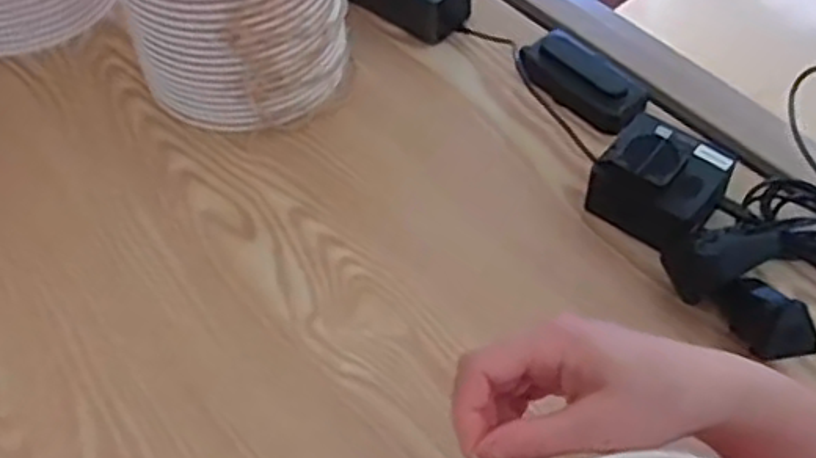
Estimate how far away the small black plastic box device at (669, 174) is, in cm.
62.1
